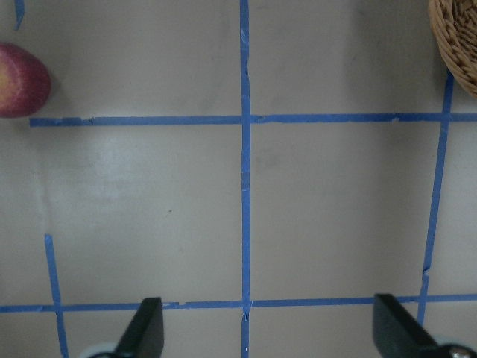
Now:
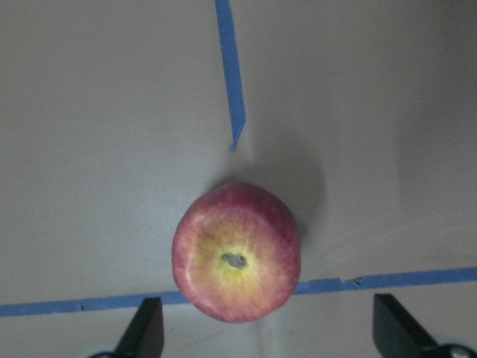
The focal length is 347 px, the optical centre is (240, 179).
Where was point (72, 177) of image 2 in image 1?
out of view
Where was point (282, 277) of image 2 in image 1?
[13, 86]
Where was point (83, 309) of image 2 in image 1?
out of view
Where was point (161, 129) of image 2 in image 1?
out of view
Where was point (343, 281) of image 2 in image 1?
[82, 119]
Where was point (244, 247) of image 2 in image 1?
out of view
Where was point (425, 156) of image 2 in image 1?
[126, 48]
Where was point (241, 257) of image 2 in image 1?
out of view
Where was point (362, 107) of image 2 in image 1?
[91, 14]
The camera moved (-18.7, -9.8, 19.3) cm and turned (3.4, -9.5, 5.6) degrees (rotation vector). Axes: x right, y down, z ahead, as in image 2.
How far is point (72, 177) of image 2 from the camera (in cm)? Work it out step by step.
In image 1: out of view, so can't triangulate
Estimated depth ≈ 24.2 cm
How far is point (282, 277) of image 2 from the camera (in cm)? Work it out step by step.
In image 1: (13, 86)
Lens distortion: small
Corrected for the turn = (13, 86) rotated by (-3.4, 9.5, -5.6) degrees = (84, 132)
Parallax in x = 84 − 282 = -198 px
Pixels from centre = 84 − 240 = -156 px
Depth = (focal length × move right − pixels from centre × move ahead) ÷ parallax = (347 × (-18.7) − (-156) × 19.3) ÷ (-198) = (-6488.9 − (-3010.8)) ÷ (-198) = -3478.1 ÷ (-198) = 17.6 cm
